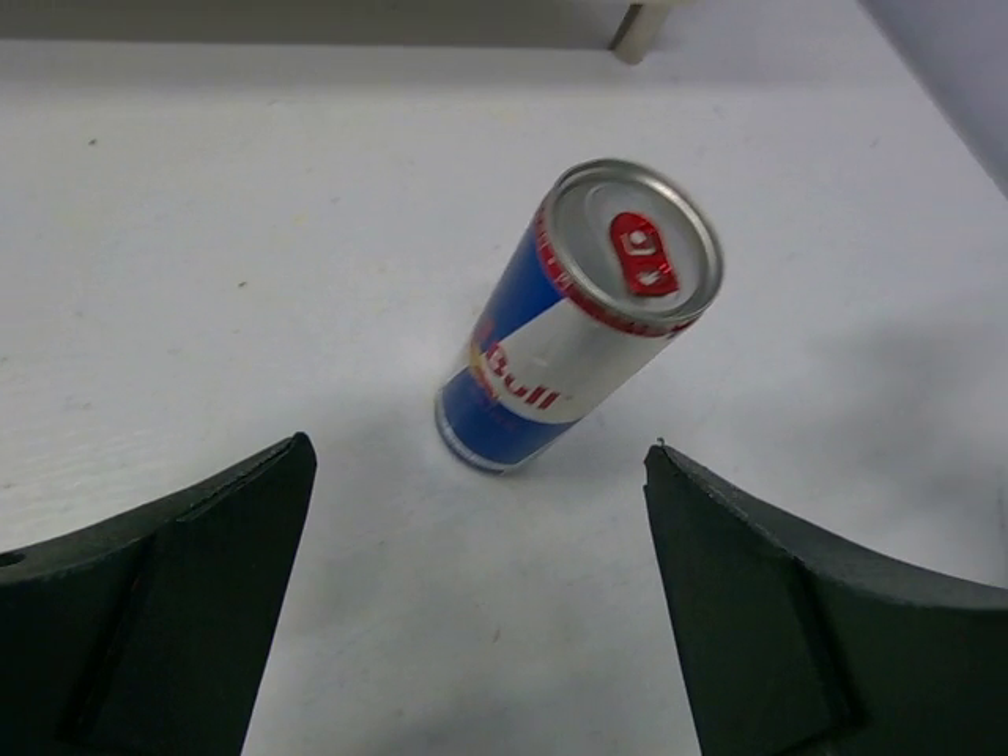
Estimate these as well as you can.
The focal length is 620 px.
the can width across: 4.7 centimeters.
